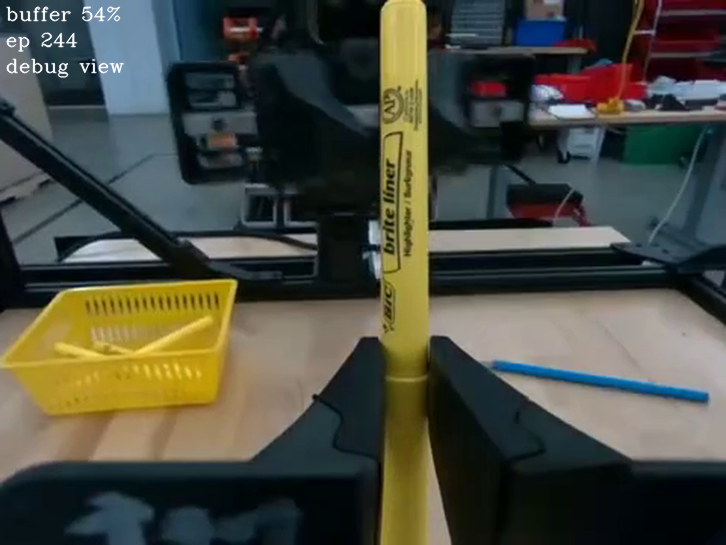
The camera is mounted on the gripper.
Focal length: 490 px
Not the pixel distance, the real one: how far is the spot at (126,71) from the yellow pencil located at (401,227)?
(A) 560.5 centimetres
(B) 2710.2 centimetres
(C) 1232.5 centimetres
A
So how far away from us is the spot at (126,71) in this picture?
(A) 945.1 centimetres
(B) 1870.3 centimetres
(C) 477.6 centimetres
C
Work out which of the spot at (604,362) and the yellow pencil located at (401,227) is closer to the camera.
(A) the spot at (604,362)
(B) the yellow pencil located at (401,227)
B
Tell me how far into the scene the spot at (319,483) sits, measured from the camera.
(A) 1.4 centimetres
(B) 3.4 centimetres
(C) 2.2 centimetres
B
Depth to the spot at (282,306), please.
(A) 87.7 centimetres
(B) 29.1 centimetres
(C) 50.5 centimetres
C
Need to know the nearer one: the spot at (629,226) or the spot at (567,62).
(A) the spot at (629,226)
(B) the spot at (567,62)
A
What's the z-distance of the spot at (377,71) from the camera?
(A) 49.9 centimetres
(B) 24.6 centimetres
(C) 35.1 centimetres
B
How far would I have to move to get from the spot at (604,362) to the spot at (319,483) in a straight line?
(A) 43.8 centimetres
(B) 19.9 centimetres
A
